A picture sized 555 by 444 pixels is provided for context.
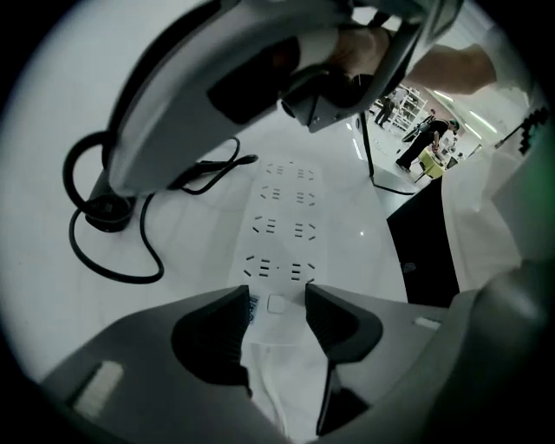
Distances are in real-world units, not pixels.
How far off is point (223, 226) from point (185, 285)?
0.285ft

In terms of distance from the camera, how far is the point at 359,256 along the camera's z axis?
167mm

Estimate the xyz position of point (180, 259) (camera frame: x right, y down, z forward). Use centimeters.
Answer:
(-12.1, 4.8, 13.7)

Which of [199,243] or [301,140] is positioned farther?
[301,140]

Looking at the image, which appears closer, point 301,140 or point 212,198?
point 212,198

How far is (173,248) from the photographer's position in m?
0.141

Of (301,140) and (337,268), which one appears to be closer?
(337,268)

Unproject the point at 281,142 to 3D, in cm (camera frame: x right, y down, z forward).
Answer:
(0.7, -18.9, 28.6)

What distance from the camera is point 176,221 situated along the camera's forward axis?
0.512 feet

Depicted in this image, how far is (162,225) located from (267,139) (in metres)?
0.282

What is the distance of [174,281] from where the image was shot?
0.410 ft

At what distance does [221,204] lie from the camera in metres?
0.178

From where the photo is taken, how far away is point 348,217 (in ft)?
0.642

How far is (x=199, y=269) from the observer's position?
13.7 cm

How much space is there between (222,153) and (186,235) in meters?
0.189

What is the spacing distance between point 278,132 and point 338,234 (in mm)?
296

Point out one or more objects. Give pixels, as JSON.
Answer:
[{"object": "power strip", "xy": [286, 216]}]

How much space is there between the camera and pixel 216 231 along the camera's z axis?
0.161 meters
